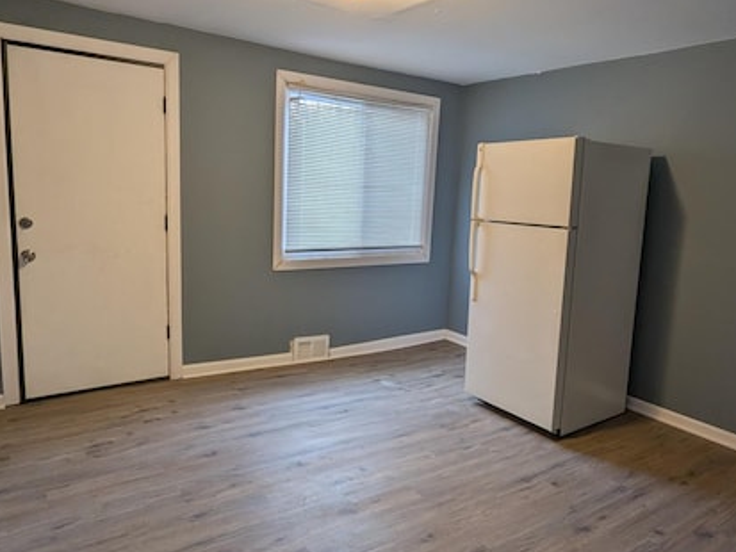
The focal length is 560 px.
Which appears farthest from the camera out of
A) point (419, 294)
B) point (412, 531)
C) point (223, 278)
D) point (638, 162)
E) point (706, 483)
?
point (419, 294)

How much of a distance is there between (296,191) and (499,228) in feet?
5.01

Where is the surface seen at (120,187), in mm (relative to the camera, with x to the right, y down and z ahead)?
(-1469, -525, 3418)

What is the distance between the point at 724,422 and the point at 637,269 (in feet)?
3.21

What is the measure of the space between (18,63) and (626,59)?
3.50 m

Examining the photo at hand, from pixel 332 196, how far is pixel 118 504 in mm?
2526

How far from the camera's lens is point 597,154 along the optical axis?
2.96 metres

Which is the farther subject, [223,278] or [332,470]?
[223,278]

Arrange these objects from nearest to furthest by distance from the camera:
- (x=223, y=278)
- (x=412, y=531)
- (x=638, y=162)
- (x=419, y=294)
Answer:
(x=412, y=531)
(x=638, y=162)
(x=223, y=278)
(x=419, y=294)

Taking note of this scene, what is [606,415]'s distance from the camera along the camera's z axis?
3.35m

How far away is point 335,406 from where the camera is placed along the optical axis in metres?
3.45

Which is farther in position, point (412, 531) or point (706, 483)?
point (706, 483)

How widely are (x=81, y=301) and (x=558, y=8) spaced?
121 inches

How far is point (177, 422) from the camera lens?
3.14 metres

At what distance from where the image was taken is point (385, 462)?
278 centimetres

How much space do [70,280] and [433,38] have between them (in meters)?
2.57

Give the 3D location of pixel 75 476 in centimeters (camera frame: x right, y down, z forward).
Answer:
(-130, 90, 257)

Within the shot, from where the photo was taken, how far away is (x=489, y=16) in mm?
2842

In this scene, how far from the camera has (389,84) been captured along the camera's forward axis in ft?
14.2

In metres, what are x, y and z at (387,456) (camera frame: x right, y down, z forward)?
(0.10, 0.91, 2.84)

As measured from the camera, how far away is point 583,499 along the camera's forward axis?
2.50 metres

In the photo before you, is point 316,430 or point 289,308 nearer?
point 316,430

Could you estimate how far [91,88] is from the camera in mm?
3249
